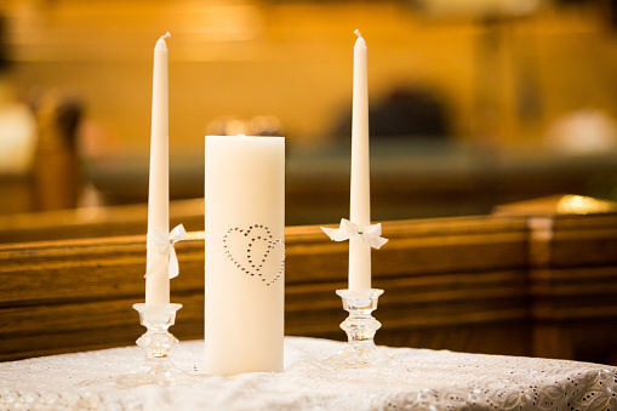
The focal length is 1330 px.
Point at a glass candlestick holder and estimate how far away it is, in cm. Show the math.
Pixel: (155, 348)
Edge pixels: (153, 383), (160, 304)
Size in the image = sqrt((160 - 153)**2 + (383 - 304)**2) = 79 px
Actual size ~ 7.4 cm
Depth = focal length * actual size / size in the image = 1330 * 7.4 / 79 = 124.6 cm
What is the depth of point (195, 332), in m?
1.718
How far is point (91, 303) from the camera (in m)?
1.627
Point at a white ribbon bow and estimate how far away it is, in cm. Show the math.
Pixel: (354, 230)
Edge pixels: (321, 228), (387, 239)
Size in the image = sqrt((387 - 321)**2 + (239 - 228)**2) = 67 px
Actual size ~ 6.6 cm
Depth = focal length * actual size / size in the image = 1330 * 6.6 / 67 = 131.0 cm
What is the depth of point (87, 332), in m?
1.632
